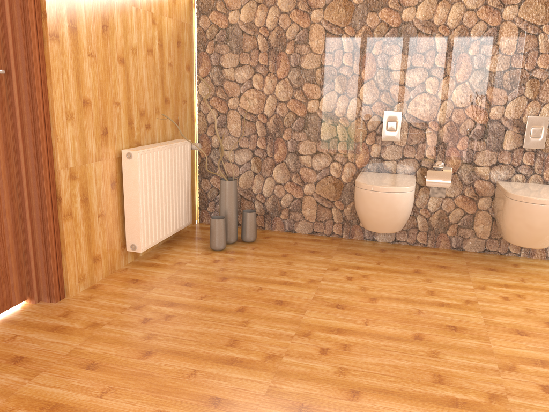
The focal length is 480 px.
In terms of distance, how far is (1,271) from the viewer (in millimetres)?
2164

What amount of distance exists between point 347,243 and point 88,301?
178 centimetres

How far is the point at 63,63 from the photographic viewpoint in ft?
7.26

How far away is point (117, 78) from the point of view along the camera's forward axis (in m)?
2.62

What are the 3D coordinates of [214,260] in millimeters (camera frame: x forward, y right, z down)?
(2979, -378, 344)

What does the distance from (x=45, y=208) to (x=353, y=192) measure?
2.01m

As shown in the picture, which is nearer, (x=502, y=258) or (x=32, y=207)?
(x=32, y=207)

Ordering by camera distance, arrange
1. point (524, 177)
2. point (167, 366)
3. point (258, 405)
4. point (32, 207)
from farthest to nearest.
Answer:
point (524, 177) → point (32, 207) → point (167, 366) → point (258, 405)

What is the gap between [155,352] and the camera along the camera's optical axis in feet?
6.34

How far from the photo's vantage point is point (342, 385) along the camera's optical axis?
1752mm

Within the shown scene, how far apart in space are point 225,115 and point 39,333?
2018mm

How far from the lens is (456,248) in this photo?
3279 mm

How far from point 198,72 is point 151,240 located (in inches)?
53.4

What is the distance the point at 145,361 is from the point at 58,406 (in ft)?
1.18

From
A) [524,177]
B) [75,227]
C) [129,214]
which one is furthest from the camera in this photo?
[524,177]

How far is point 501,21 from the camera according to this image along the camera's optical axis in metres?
2.91

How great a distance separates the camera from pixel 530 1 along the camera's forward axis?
9.33ft

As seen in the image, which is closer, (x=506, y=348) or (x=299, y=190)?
(x=506, y=348)

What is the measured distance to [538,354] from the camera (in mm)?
1999

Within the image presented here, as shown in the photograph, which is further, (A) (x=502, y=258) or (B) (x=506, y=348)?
(A) (x=502, y=258)

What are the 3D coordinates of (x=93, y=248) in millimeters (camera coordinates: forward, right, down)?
(2549, -973, 229)

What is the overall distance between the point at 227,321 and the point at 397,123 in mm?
1805

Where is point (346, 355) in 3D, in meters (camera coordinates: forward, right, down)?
(1.95, 0.29, 0.61)
